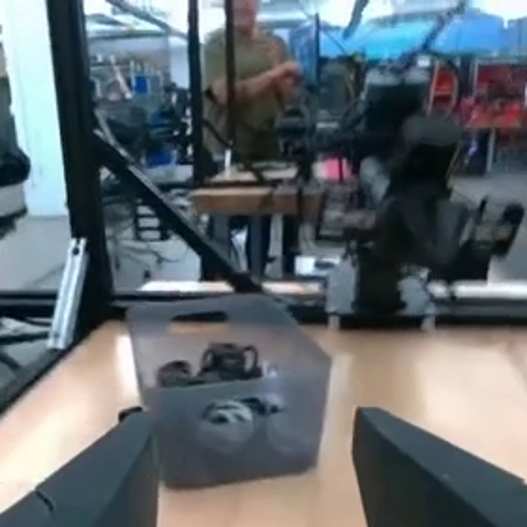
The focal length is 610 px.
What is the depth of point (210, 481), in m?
0.430
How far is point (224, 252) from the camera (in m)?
0.748
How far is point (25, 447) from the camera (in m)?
0.491
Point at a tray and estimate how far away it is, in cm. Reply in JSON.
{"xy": [229, 398], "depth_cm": 42.0}
